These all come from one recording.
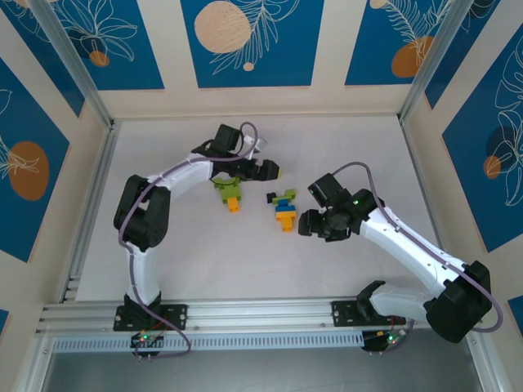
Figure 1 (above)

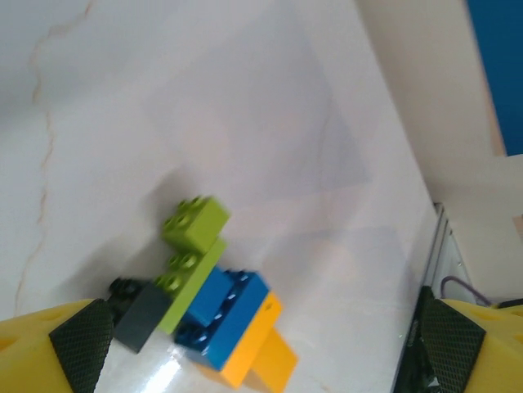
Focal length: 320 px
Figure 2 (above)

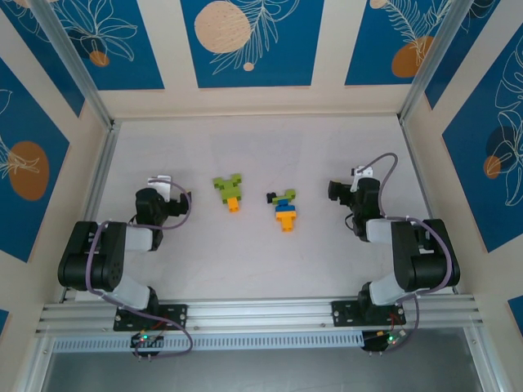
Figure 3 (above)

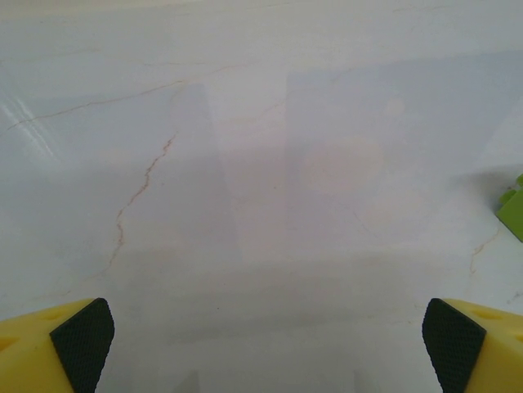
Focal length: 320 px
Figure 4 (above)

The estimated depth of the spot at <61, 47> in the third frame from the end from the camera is 18.1 cm.
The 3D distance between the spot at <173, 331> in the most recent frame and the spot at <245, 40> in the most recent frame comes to 25.6 cm.
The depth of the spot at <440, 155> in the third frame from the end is 60.1 cm.
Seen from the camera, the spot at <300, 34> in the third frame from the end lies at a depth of 36.5 cm.
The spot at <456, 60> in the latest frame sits 25.9 cm from the camera.
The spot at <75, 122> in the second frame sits 18.1 cm from the camera.
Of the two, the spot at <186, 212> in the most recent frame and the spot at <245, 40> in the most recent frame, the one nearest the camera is the spot at <186, 212> in the most recent frame.
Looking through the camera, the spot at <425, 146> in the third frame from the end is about 60.5 cm away.
